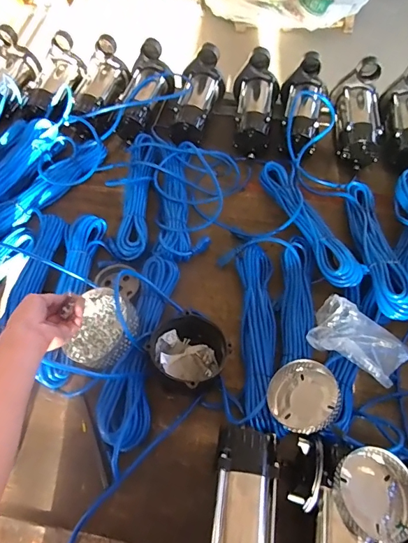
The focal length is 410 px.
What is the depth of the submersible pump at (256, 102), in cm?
101.9
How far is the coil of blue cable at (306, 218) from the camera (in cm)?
84.7
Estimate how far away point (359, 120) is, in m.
0.94
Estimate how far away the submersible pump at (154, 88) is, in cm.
105.4
